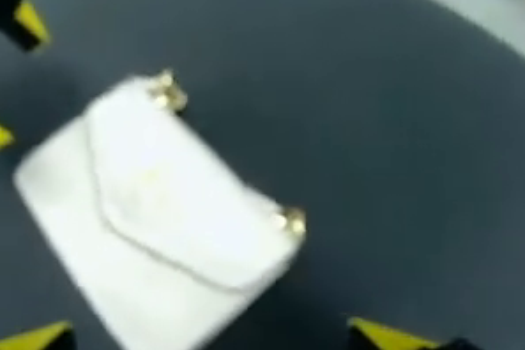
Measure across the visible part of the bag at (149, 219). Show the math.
Actual size ≈ 13.9 cm
Edge pixels: (77, 287), (218, 156)
Size in pixels = √((218 − 77)² + (287 − 156)²) = 192 px
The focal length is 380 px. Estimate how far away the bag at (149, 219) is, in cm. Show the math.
Distance from the camera = focal length × actual size ÷ size in pixels = 380 × 13.9 ÷ 192 = 27.5 cm
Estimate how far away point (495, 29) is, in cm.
120.1
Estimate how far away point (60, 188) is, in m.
0.280
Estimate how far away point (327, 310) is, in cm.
26.6
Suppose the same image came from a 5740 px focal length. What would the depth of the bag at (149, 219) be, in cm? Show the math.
Distance from the camera = focal length × actual size ÷ size in pixels = 5740 × 13.9 ÷ 192 = 415.6 cm
